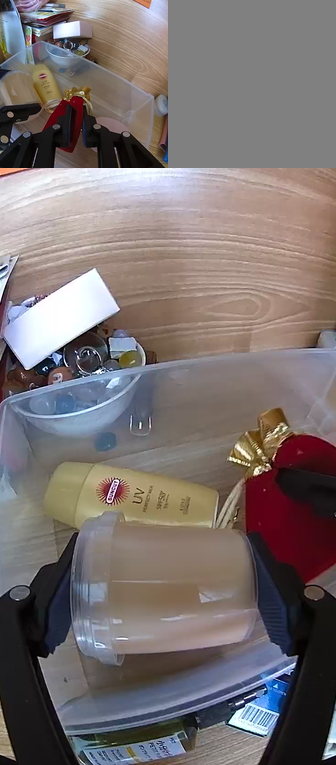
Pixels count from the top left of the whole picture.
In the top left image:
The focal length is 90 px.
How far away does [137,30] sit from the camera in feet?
0.558

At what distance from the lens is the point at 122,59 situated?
0.237m

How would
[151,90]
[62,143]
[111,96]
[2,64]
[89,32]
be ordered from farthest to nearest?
[151,90]
[89,32]
[111,96]
[2,64]
[62,143]

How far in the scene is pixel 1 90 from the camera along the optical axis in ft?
0.313

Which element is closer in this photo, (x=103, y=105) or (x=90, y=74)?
(x=90, y=74)

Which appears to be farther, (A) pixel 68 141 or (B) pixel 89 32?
(B) pixel 89 32

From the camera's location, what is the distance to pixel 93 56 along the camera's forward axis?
0.269m

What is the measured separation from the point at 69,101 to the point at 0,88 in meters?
0.104

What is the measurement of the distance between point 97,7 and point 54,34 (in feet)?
0.420

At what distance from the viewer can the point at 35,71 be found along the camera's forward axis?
0.180 metres

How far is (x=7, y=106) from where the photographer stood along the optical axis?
71 millimetres

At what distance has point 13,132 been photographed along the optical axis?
11.8cm

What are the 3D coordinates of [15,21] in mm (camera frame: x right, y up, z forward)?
(-155, 150, 139)

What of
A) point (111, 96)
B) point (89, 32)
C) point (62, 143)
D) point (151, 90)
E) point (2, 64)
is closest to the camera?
point (62, 143)

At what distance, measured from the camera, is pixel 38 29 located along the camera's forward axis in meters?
0.165

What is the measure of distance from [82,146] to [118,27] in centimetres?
26.1

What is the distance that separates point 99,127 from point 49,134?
44mm

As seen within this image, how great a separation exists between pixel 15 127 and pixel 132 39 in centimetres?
31.5

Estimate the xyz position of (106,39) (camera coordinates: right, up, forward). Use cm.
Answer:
(6.1, 11.5, 22.3)

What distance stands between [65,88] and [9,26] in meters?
0.239

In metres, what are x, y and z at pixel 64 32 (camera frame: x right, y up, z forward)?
(-0.041, 0.113, 0.181)

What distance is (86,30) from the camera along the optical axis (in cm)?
19.3

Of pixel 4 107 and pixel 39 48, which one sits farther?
pixel 39 48
